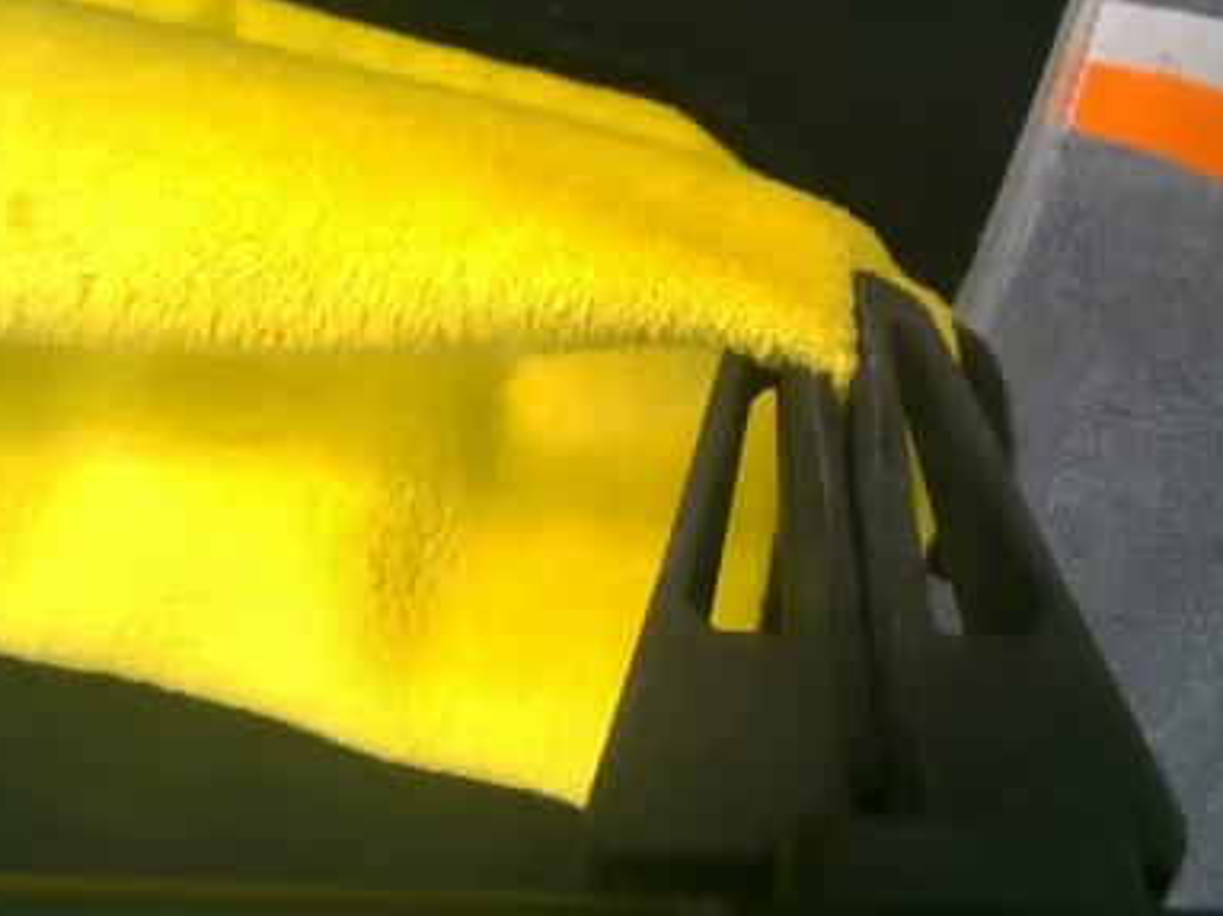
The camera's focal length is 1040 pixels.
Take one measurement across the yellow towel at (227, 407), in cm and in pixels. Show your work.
Physical span ≈ 11.9 cm
Edges: (157, 680), (329, 19)
Apparent span = sqrt((329 - 157)^2 + (680 - 19)^2) = 683 px
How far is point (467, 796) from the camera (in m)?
0.183
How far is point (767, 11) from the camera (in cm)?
20.7
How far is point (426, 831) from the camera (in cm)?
18.1
